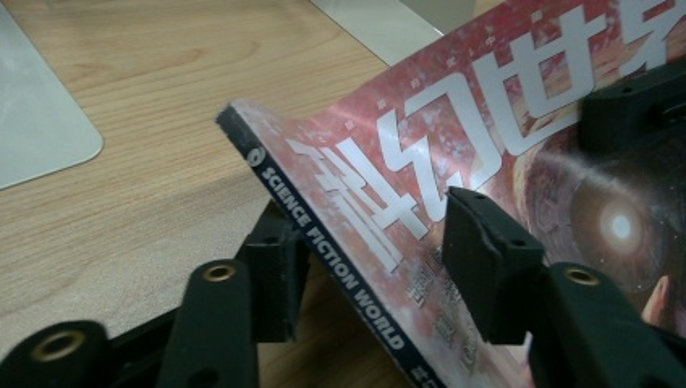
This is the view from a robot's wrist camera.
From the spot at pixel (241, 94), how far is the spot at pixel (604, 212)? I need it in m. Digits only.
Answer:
0.164
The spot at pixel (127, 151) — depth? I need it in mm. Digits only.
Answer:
134
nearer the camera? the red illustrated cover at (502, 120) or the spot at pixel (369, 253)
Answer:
spot at pixel (369, 253)
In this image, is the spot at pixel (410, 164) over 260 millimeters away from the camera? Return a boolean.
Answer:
false
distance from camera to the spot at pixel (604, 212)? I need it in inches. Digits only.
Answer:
5.3
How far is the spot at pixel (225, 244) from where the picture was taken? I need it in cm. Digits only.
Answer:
12.3
